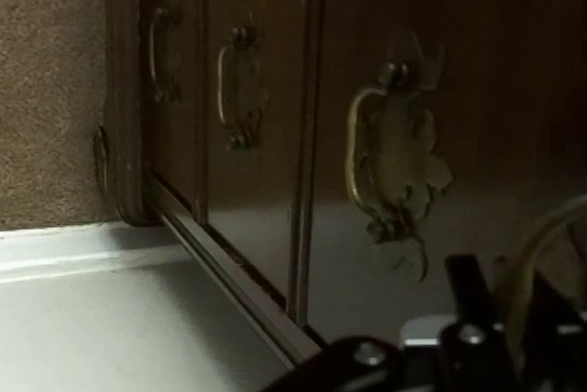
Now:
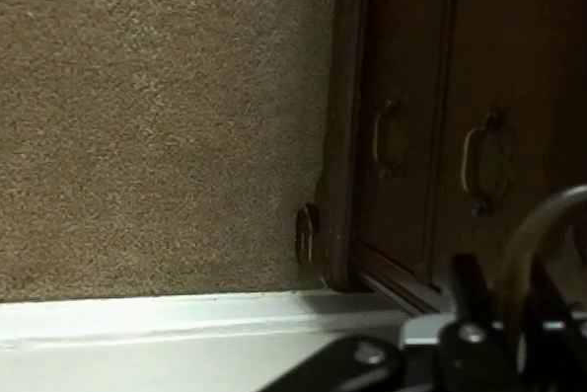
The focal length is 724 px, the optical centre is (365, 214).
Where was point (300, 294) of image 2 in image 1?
[105, 227]
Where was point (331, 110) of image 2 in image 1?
[110, 17]
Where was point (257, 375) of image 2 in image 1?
[30, 328]
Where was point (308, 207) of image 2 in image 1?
[101, 131]
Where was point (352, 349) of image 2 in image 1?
on the gripper
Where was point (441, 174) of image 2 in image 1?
[207, 98]
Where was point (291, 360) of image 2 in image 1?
[77, 307]
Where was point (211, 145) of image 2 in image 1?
out of view
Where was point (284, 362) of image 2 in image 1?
[68, 310]
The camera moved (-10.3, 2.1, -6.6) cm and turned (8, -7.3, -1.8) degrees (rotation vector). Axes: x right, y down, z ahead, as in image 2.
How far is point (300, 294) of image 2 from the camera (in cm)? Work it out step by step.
In image 1: (105, 227)
Lens distortion: small
Corrected for the turn = (105, 227) rotated by (-8, 7.3, 1.8) degrees = (201, 320)
Disparity in x = 201 - 300 = -99 px
Pixels from centre = 201 - 365 = -164 px
Depth = (focal length * move right - pixels from centre * move ahead) / disparity = (724 * (-10.3) - (-164) * (-6.6)) / (-99) = (-7457.2 - 1082.4) / (-99) = -8539.6 / (-99) = 86.3 cm
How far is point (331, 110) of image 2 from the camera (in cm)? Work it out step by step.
In image 1: (110, 17)
Lens distortion: small
Corrected for the turn = (110, 17) rotated by (-8, 7.3, 1.8) degrees = (220, 121)
Disparity in x = 220 - 331 = -111 px
Pixels from centre = 220 - 365 = -145 px
Depth = (focal length * move right - pixels from centre * move ahead) / disparity = (724 * (-10.3) - (-145) * (-6.6)) / (-111) = (-7457.2 - 957) / (-111) = -8414.2 / (-111) = 75.8 cm
